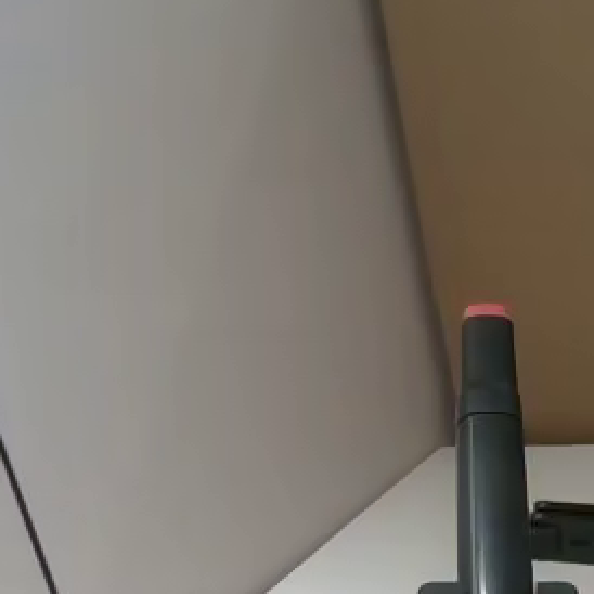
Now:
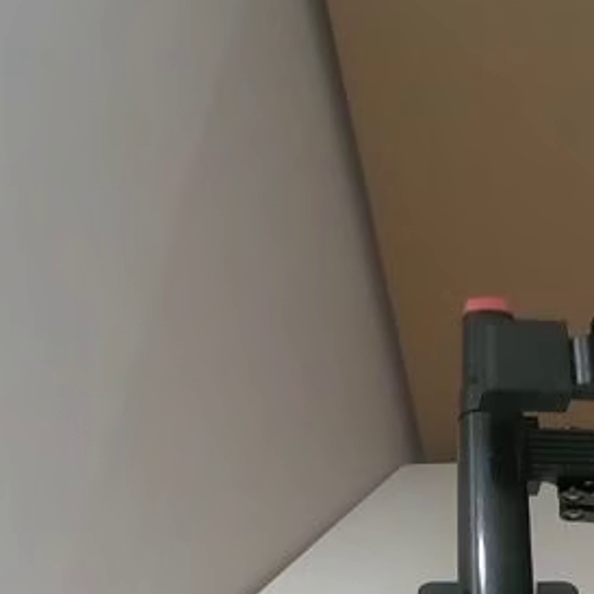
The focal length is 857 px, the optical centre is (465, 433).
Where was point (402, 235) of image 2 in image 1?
[445, 217]
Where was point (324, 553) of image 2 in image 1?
[361, 530]
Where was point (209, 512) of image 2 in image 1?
[251, 486]
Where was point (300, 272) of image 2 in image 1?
[344, 252]
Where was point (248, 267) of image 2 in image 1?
[294, 248]
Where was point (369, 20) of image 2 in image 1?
[418, 3]
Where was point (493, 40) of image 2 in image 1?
[540, 23]
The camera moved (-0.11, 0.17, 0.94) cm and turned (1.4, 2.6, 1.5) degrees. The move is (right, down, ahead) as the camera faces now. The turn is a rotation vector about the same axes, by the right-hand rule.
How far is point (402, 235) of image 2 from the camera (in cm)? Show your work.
In image 1: (445, 217)
Lens distortion: small
Corrected for the turn = (445, 217) rotated by (-1.4, -2.6, -1.5) degrees = (401, 240)
Shift in y = 240 − 235 = 5 px, too small to triangulate
Depth by eye ≈ 77.2 cm
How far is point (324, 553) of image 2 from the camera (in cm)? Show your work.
In image 1: (361, 530)
Lens distortion: small
Corrected for the turn = (361, 530) rotated by (-1.4, -2.6, -1.5) degrees = (324, 555)
Shift in y = 555 − 553 = 2 px, too small to triangulate
Depth by eye ≈ 67.3 cm
